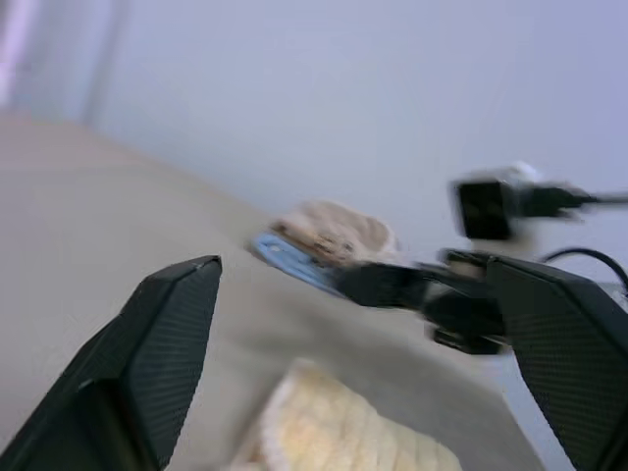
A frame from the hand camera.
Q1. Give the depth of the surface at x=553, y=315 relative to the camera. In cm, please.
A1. 7.5cm

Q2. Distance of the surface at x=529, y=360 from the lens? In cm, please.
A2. 8.4cm

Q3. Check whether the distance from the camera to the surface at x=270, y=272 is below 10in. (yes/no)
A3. no

